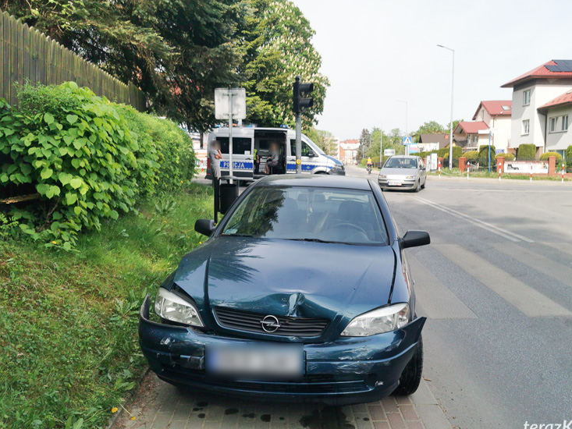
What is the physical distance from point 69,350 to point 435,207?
15.0 metres

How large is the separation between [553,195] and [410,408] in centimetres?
2193

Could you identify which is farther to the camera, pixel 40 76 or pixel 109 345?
pixel 40 76

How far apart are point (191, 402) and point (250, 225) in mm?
1536

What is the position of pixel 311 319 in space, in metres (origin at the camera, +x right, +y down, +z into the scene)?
(0.15, 0.61, 3.14)

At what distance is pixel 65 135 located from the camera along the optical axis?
5.34 meters

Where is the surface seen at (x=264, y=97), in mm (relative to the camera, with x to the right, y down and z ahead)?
(-1375, -7712, 35473)

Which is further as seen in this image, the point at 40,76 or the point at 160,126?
the point at 160,126

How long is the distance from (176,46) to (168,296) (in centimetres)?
1236

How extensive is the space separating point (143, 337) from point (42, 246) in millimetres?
2435

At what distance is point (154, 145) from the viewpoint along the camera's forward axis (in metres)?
8.80

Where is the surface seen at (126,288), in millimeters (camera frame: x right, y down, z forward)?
(-1592, 735, 5424)

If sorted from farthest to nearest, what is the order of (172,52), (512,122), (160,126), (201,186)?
(512,122)
(201,186)
(172,52)
(160,126)

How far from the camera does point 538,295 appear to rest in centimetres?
664

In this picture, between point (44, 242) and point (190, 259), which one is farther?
point (44, 242)

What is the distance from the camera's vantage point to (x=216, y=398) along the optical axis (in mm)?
3723

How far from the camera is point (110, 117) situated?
583cm

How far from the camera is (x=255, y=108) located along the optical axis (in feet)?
94.7

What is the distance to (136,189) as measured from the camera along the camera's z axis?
23.7ft

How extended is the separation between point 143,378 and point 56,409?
838 mm

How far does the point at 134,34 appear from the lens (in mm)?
12511

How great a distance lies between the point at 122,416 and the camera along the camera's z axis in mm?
3444

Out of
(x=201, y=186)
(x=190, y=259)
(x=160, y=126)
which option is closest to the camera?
(x=190, y=259)
